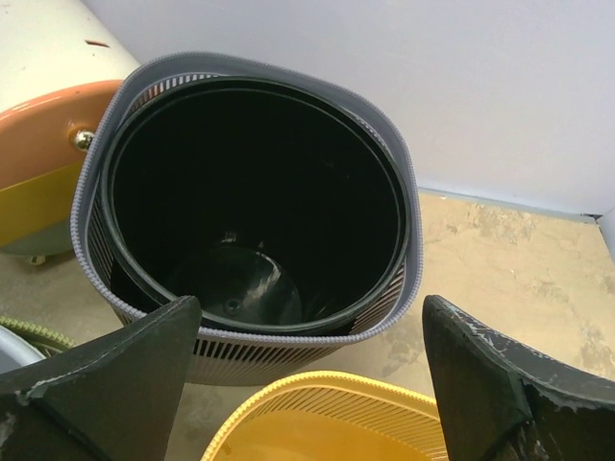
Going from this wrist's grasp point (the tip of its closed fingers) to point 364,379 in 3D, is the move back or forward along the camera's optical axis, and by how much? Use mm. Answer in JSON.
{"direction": "forward", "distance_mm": 111}

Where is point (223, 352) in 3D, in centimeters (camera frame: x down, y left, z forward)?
(8.7, 5.9, 29.8)

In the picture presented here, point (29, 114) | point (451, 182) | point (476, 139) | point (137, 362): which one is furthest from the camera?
point (451, 182)

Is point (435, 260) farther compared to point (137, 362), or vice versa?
point (435, 260)

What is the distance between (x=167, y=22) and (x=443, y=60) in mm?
363

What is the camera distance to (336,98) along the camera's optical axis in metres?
0.391

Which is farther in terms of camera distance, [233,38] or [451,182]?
[451,182]

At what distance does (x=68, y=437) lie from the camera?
2.96 inches

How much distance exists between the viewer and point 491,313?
0.684m

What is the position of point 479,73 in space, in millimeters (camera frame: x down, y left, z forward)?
(-227, -249, 583)

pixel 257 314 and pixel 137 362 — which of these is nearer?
pixel 137 362

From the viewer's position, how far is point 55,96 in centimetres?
34.6

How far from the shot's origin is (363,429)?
0.339 meters

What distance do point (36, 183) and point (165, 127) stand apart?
143mm

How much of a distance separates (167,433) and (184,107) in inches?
11.60

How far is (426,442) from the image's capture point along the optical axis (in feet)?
1.061

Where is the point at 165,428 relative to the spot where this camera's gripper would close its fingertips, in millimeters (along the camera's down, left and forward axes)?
(31, 43, -29)

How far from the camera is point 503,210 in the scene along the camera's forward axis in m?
0.819

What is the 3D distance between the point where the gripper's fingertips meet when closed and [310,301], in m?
0.395

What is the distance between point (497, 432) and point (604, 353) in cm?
82.6

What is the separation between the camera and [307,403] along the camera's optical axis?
307mm

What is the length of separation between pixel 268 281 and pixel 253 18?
1.101ft

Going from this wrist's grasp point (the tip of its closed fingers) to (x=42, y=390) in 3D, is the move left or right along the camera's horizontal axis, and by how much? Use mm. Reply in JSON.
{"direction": "left", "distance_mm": 45}

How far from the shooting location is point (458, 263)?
717 mm

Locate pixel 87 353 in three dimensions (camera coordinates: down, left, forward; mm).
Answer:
(27, 47, 92)

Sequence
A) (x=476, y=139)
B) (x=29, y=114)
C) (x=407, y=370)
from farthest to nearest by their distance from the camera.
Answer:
(x=476, y=139) > (x=407, y=370) > (x=29, y=114)

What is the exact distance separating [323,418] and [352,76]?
1.476 feet
